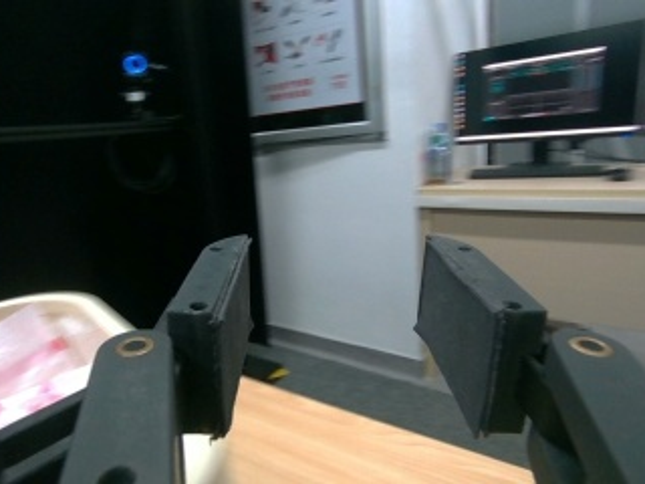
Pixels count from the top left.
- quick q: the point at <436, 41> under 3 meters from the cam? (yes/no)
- yes
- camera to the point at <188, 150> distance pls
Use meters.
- 1.52 meters
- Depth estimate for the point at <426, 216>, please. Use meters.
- 1.51 meters
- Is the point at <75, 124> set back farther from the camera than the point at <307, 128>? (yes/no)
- no
